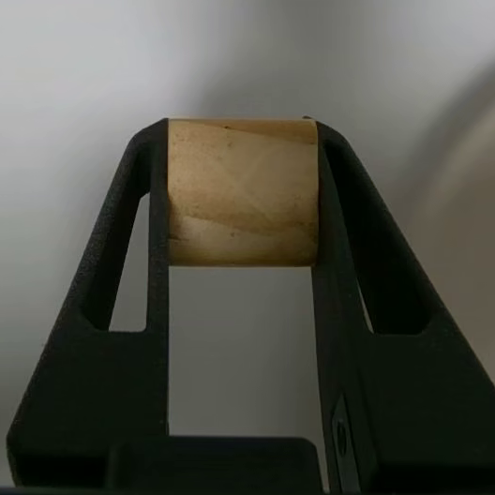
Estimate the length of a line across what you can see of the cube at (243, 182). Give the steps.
Actual span ~ 2.8 cm
Endpoints: (243, 121), (243, 266)
Span in the image = 266 - 121 = 145 px
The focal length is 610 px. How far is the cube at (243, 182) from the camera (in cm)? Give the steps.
Depth = focal length * actual span / span in the image = 610 * 2.8 / 145 = 11.8 cm
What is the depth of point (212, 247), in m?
0.118
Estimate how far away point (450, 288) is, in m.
0.190
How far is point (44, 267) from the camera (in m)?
0.186
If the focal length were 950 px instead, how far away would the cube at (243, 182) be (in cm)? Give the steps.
Depth = focal length * actual span / span in the image = 950 * 2.8 / 145 = 18.3 cm
